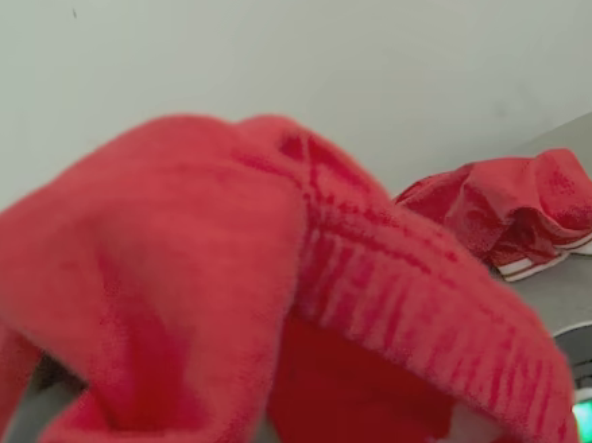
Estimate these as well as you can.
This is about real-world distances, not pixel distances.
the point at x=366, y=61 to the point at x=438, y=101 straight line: 8.1 inches
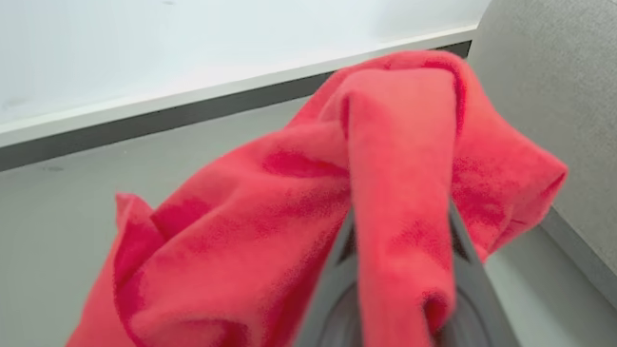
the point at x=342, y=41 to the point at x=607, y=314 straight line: 21.7 inches
